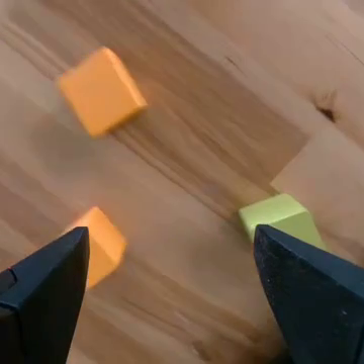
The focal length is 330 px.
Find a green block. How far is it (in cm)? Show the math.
Pixel: (281, 219)
Opposite edges: (239, 214), (314, 222)
Apparent size = √((314 - 239)² + (222 - 214)²) = 75 px
Actual size ≈ 3.8 cm
Distance from the camera = focal length × actual size / apparent size = 330 × 3.8 / 75 = 16.7 cm
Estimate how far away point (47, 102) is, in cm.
18.3
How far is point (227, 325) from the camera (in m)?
0.208
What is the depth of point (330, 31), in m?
0.163
